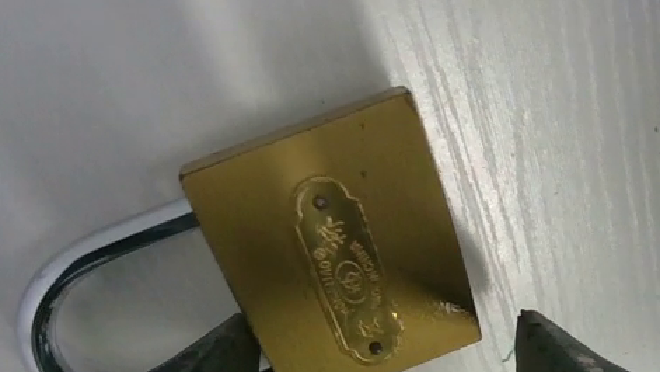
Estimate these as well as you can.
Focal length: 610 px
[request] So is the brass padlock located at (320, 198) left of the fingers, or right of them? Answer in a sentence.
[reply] To bring the tool in line with the brass padlock located at (320, 198), nudge it left.
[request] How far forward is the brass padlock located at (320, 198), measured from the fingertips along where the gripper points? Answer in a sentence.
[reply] Along where the gripper points, the separation between its tips and the brass padlock located at (320, 198) is 6 millimetres.
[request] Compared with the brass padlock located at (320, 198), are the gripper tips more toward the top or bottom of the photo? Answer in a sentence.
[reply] The gripper tips are closer to the bottom edge than the brass padlock located at (320, 198).
